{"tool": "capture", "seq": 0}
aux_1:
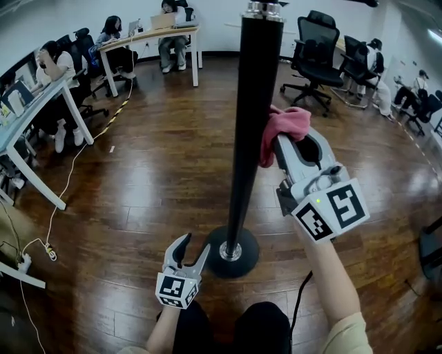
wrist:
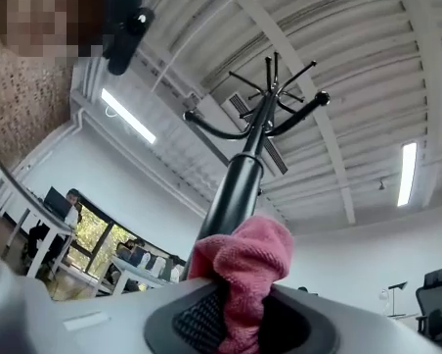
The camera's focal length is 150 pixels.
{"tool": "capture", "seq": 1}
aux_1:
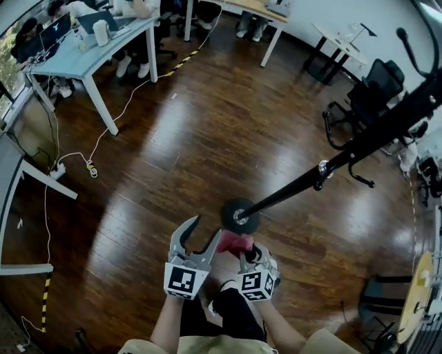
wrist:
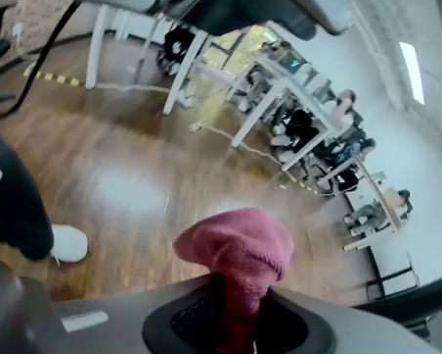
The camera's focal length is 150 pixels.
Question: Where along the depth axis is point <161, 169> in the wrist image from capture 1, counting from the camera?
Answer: 2.8 ft

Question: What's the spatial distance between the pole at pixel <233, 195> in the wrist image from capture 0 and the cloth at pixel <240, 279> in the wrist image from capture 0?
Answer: 0.3 ft

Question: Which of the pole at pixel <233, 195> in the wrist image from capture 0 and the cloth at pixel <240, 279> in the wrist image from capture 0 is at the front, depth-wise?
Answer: The cloth

